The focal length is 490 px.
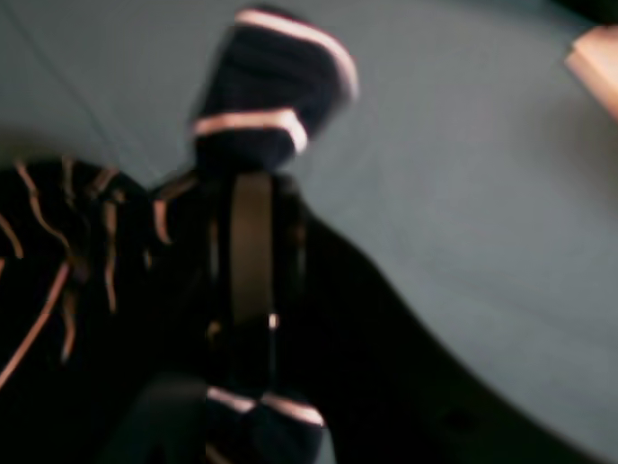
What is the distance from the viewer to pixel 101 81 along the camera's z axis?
0.260 m

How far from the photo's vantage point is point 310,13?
0.936ft

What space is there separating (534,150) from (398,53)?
0.091 m

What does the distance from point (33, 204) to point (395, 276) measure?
0.181 meters

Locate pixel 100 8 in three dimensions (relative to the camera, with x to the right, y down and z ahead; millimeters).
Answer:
(-120, -128, 272)

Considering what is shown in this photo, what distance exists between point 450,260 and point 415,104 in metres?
0.087

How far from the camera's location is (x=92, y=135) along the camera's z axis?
0.825 feet

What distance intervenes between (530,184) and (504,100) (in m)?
0.050

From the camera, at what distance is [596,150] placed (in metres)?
0.282

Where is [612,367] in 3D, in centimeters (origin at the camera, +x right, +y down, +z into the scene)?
(14.6, 6.6, 25.2)

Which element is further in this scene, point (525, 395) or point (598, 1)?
point (598, 1)

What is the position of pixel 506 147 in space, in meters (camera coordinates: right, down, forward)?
(0.105, -0.045, 0.276)

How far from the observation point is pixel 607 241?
269mm

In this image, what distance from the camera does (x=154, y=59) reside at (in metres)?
0.267

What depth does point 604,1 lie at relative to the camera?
0.988 feet

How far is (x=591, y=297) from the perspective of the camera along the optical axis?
0.260m

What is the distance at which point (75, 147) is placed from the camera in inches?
9.79

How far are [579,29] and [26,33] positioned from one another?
0.319 metres

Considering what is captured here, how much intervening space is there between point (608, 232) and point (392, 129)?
4.86 inches
